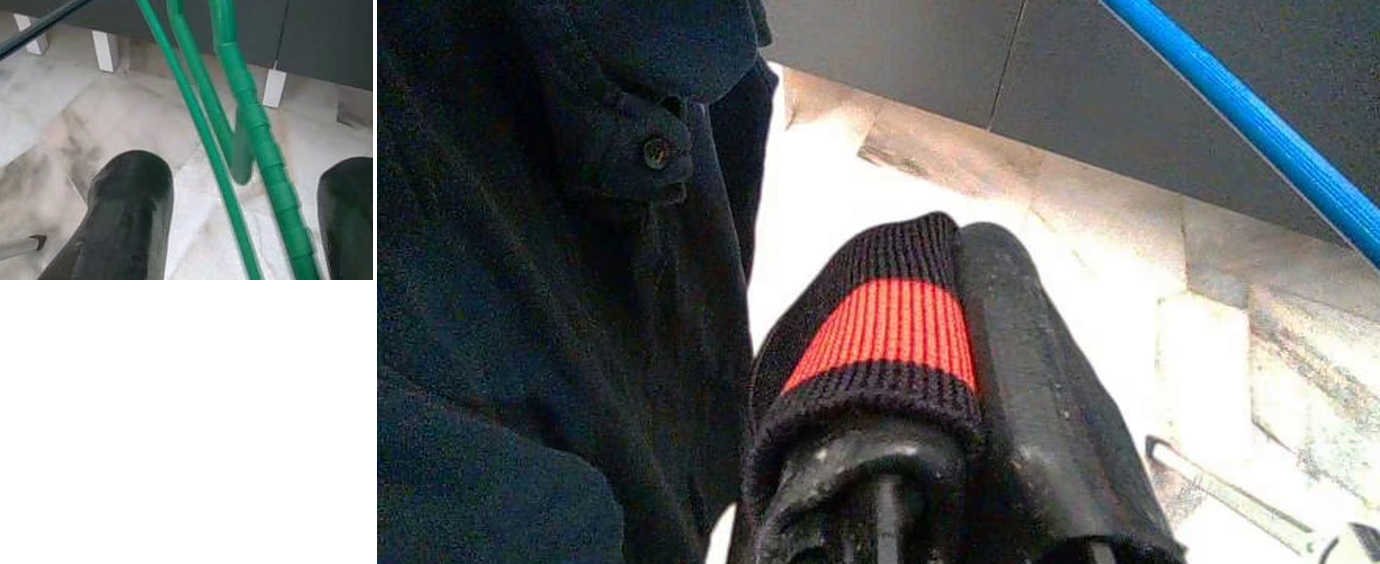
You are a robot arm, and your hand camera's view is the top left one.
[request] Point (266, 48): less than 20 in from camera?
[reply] No
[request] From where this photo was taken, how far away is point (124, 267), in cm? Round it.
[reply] 7 cm
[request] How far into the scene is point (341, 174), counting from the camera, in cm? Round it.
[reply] 9 cm
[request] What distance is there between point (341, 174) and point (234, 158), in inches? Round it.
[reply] 1 in
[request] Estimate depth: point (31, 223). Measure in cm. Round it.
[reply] 97 cm
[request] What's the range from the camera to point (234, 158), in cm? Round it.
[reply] 11 cm
